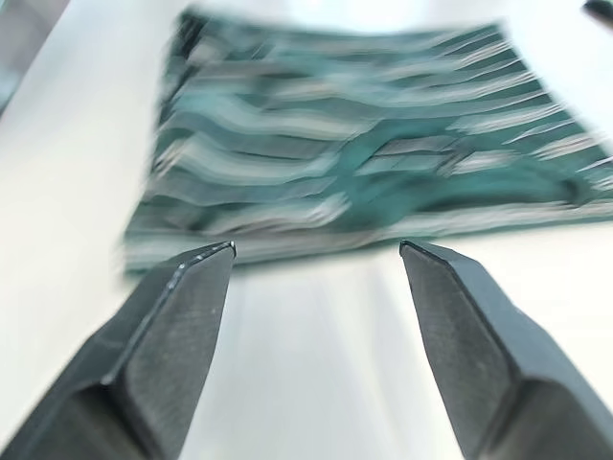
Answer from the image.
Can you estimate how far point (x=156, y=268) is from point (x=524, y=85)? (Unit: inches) 12.5 in
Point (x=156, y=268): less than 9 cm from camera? yes
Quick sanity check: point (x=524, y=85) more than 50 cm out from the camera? no
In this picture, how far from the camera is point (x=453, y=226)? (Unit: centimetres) 14.4 cm
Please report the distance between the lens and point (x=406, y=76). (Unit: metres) 0.234 m
